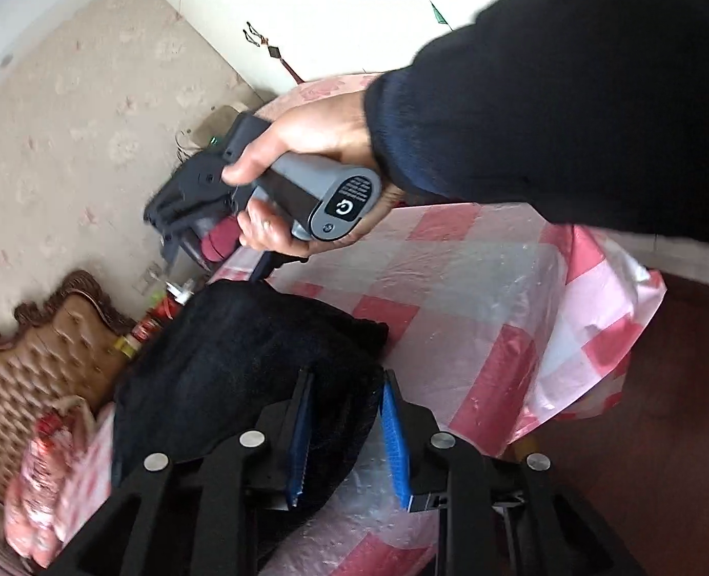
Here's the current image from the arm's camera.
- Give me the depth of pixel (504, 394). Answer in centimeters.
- roughly 12.2 cm
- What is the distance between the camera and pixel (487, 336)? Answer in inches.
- roughly 5.6 in
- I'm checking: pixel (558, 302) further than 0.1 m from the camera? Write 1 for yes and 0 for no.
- 1
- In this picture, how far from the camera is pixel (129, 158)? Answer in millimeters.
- roughly 1216 mm
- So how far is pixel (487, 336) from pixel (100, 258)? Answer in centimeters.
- roughly 174.6 cm
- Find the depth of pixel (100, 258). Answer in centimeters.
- roughly 123.1 cm
